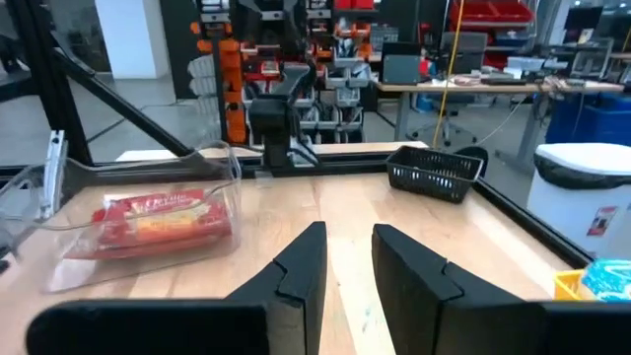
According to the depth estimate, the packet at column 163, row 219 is 1.2 ft from the camera.
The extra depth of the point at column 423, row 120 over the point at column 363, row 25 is 5.2 ft.
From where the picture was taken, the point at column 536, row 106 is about 8.3 ft away.
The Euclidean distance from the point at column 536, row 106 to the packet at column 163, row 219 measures 9.8 ft.
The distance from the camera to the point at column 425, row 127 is 11.3 ft.
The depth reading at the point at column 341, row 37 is 6.7 ft.
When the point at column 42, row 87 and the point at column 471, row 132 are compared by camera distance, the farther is the point at column 471, row 132.
